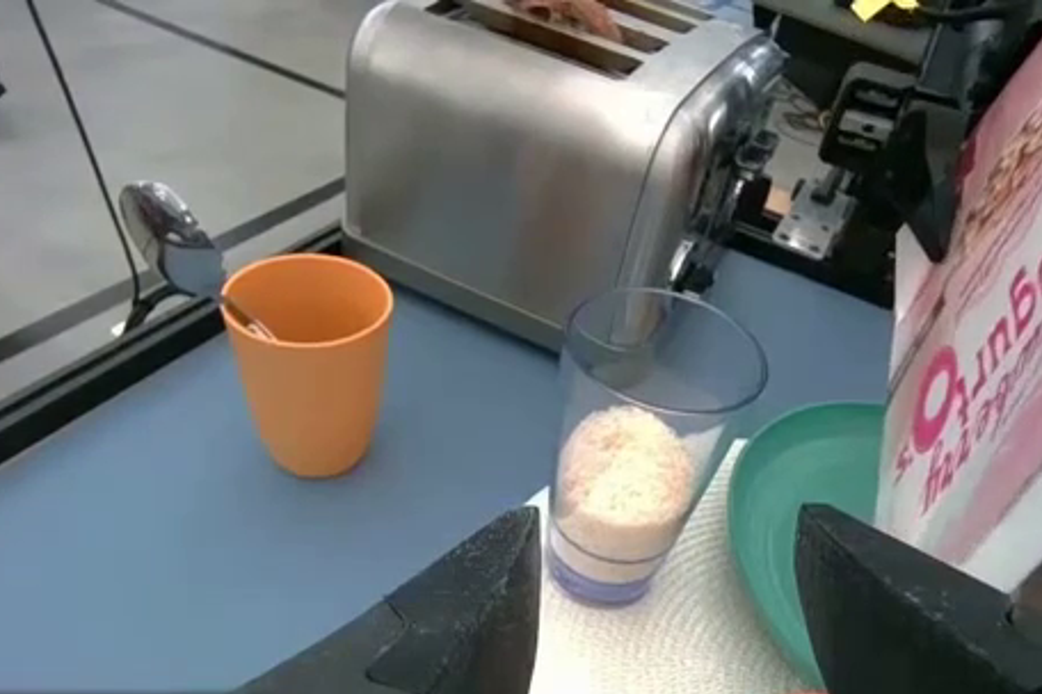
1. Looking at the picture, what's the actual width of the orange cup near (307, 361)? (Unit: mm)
68 millimetres
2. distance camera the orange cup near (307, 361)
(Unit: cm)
34.5 centimetres
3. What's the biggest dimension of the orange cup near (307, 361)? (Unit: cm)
11.9 centimetres
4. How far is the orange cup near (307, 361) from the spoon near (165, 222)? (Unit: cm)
8.2 centimetres
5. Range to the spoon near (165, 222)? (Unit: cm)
31.2 centimetres
